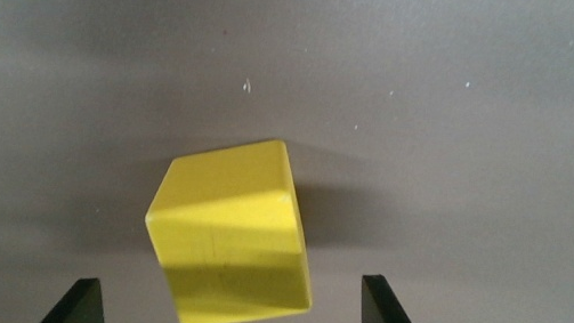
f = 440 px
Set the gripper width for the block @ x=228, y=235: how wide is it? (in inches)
Best guess: 1.9 inches.
